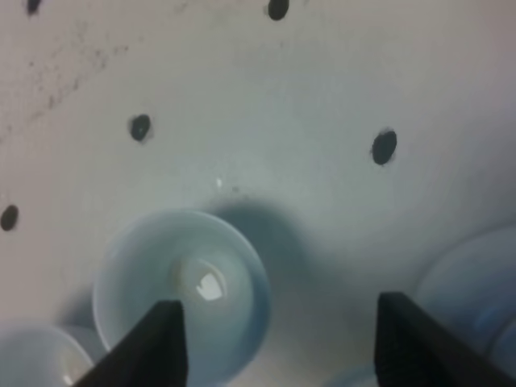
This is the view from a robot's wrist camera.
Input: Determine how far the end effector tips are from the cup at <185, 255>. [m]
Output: 0.069 metres.
